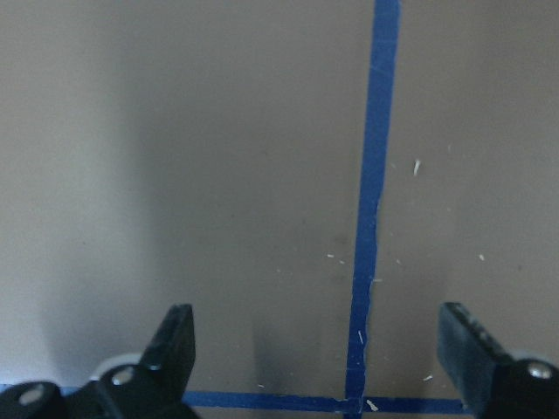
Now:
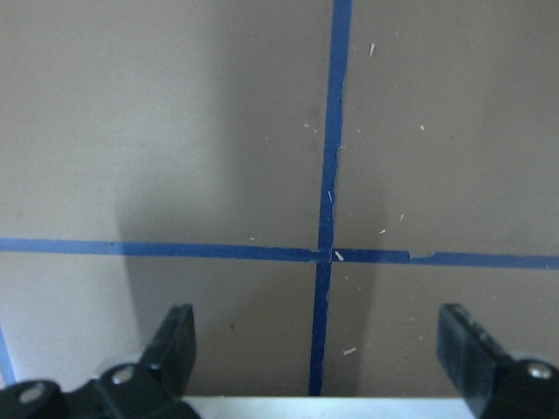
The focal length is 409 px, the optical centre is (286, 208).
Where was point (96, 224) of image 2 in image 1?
[66, 368]
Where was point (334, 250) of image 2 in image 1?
[366, 399]
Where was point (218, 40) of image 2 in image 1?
[217, 156]
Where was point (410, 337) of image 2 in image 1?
out of view
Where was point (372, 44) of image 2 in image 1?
[417, 162]
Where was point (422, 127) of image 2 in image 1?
[481, 257]
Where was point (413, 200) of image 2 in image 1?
hidden
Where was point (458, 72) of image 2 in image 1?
[529, 193]
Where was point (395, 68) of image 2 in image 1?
[446, 188]
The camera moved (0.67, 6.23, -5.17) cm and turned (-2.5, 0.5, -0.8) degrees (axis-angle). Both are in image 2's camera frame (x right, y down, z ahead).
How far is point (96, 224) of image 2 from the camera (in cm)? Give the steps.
Same point in image 1: (66, 368)
Lens distortion: small
With the camera's turn undone = (66, 368) rotated by (2.5, -0.5, 0.8) degrees = (63, 345)
Shift in y = 345 - 224 = 121 px
Pixels from centre = 345 - 208 = 137 px
Depth = (focal length * move down - pixels from centre * move ahead) / shift = (409 * 6.23 - 137 * (-5.17)) / 121 = (2548.07 - (-708.29)) / 121 = 3256.36 / 121 = 26.9 cm
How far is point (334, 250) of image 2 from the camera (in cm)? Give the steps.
Same point in image 1: (366, 399)
Lens distortion: small
With the camera's turn undone = (366, 399) rotated by (2.5, -0.5, 0.8) degrees = (358, 378)
Shift in y = 378 - 250 = 128 px
Pixels from centre = 378 - 208 = 170 px
Depth = (focal length * move down - pixels from centre * move ahead) / shift = (409 * 6.23 - 170 * (-5.17)) / 128 = (2548.07 - (-878.9)) / 128 = 3426.97 / 128 = 26.8 cm
